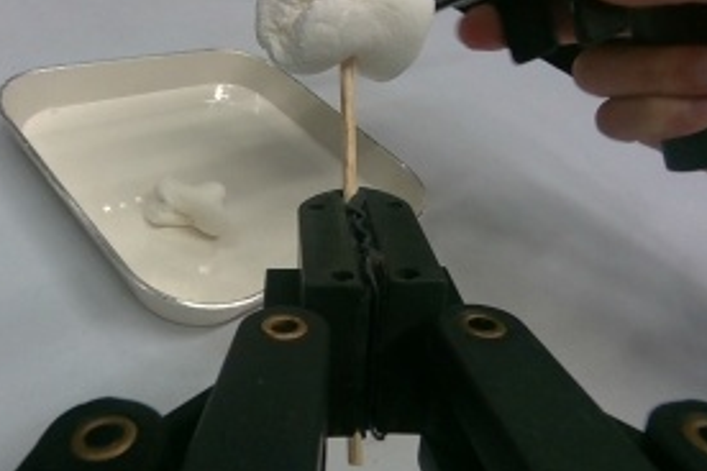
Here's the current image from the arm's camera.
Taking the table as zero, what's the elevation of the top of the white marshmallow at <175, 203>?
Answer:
Its top is 22 mm up.
